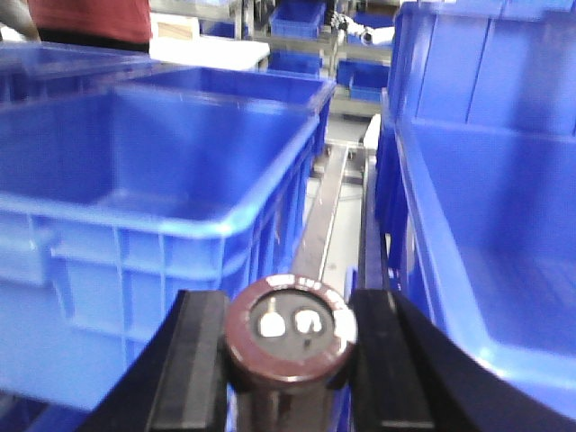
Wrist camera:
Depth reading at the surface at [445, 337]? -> 88 millimeters or so.
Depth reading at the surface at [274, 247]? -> 432 millimeters or so.
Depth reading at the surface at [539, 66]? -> 558 millimeters or so.
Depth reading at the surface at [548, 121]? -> 576 millimeters or so.
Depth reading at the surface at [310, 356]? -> 87 millimeters or so.
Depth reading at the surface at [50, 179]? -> 544 millimeters or so.
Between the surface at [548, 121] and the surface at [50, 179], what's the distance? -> I get 618 millimeters.
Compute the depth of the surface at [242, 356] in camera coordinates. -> I'd say 86 millimeters.
